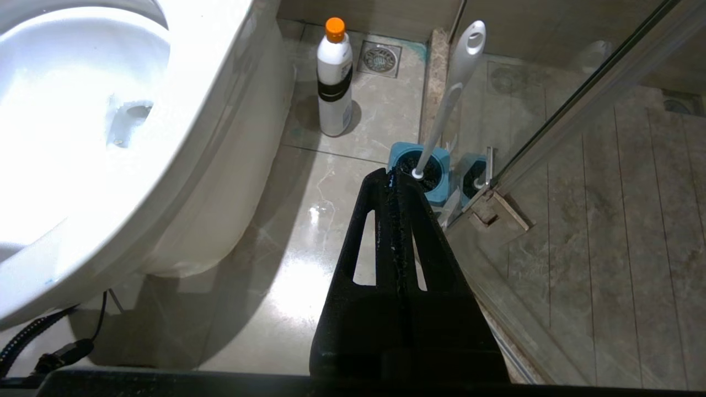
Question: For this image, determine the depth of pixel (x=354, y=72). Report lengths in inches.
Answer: around 33.0 in

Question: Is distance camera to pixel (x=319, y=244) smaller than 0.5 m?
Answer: no

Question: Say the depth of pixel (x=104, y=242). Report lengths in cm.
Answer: around 28.1 cm

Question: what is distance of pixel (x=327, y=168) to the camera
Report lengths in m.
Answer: around 0.746 m

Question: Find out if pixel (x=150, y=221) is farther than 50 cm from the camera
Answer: no

